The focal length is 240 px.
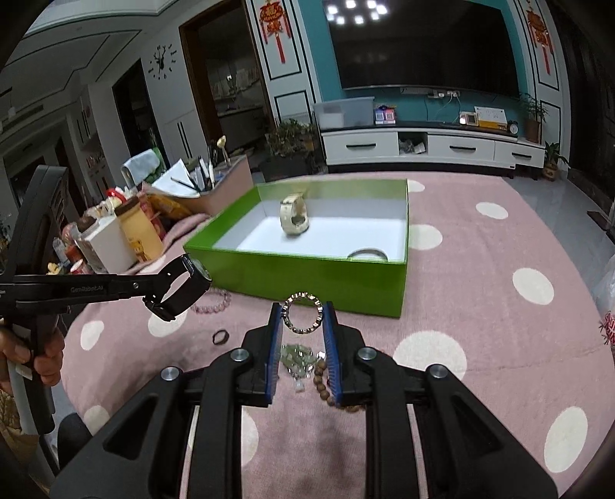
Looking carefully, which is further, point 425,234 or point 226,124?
point 226,124

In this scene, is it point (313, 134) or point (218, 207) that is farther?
point (313, 134)

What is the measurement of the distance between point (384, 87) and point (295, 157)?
1.021 meters

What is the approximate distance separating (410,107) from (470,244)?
6.369 ft

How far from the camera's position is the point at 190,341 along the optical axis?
0.249 meters

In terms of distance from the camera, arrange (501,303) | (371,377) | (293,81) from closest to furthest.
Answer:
1. (371,377)
2. (501,303)
3. (293,81)

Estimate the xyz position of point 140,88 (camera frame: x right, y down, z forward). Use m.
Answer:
(-2.687, -2.640, 2.470)

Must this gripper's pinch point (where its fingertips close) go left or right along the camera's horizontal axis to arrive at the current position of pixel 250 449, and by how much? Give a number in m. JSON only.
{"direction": "left", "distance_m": 0.045}

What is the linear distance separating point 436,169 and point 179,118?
111.93 inches

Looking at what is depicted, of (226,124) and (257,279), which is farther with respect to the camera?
(226,124)

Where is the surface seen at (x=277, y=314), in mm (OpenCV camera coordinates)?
(-13, 31, 108)

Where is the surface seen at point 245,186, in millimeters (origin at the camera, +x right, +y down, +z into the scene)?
(-160, -171, 616)

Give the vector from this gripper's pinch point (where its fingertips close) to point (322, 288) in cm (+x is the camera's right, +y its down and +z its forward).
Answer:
(1.7, 0.3, 10.6)

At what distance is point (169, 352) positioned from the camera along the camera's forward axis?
0.775 ft

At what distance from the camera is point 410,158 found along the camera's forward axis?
163.3 cm

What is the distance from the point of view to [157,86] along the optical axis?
2.020 meters

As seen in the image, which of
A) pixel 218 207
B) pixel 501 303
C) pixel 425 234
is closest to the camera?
pixel 501 303

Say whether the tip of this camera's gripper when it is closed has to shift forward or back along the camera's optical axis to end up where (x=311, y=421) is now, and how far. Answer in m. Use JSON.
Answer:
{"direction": "forward", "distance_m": 0.028}

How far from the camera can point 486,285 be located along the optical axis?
0.725 feet

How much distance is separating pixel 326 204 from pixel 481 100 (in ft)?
6.965

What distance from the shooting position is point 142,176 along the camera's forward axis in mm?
576

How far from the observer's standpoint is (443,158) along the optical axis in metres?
1.533

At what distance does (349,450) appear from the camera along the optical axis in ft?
0.425

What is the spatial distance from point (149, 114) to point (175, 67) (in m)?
1.703

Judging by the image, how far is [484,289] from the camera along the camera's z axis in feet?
0.714

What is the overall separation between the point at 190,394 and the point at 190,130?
9.975 ft

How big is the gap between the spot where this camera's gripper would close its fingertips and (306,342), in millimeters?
113
